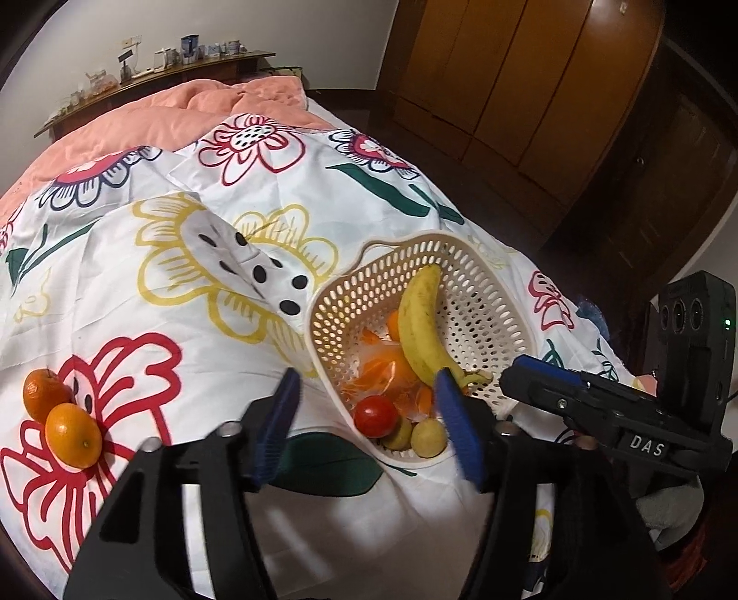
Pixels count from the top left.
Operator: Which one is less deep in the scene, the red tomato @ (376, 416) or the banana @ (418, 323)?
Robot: I'd say the red tomato.
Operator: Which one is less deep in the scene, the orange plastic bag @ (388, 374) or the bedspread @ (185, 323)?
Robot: I'd say the bedspread.
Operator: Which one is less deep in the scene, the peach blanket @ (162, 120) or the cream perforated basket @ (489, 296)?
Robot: I'd say the cream perforated basket.
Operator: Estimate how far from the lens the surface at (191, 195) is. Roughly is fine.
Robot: It's 26 cm away.
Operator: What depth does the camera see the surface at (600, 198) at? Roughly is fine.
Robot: 111 cm or so.
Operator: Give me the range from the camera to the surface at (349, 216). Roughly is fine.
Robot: About 33 cm from the camera.
